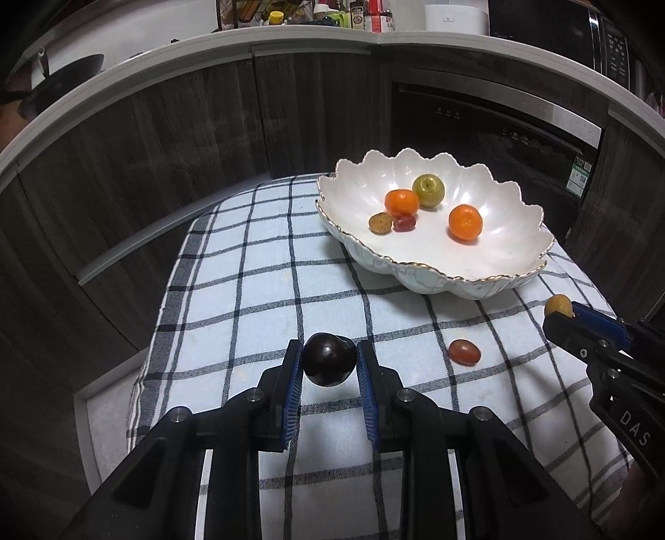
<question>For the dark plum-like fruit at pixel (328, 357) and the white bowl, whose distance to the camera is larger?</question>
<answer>The white bowl.</answer>
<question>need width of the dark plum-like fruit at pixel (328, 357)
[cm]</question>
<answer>Approx. 2.5 centimetres.</answer>
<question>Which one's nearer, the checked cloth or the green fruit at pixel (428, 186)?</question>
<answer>The checked cloth.</answer>
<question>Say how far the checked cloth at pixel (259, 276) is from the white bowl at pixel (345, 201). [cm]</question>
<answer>Approx. 14.3 centimetres.</answer>
